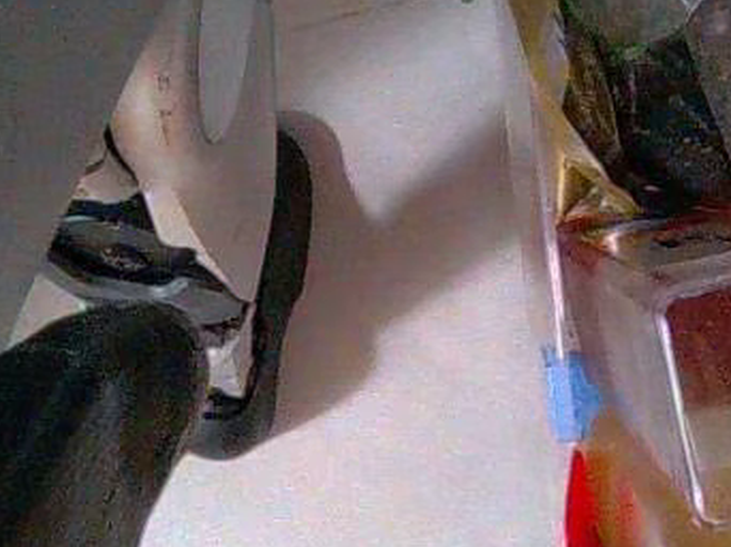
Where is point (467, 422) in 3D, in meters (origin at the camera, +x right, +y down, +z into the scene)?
(0.068, 0.099, 0.576)

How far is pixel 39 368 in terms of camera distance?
76 mm

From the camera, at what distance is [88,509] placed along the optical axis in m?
0.07

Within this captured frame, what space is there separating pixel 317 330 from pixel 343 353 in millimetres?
23

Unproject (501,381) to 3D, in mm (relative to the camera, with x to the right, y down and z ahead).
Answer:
(91, 72, 575)

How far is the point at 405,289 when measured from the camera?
57.6cm

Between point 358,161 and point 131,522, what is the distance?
0.51 m

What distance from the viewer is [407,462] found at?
1.899 ft

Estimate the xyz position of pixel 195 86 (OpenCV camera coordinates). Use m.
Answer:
(-0.041, -0.045, 0.214)

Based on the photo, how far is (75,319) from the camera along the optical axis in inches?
3.38

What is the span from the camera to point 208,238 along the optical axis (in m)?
0.26

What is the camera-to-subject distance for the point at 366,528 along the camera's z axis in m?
0.58

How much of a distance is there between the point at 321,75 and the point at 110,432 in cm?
52.8

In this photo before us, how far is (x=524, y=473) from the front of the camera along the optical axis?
1.879ft

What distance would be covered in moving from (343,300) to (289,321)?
0.125 feet

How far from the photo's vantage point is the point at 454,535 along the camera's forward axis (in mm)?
577
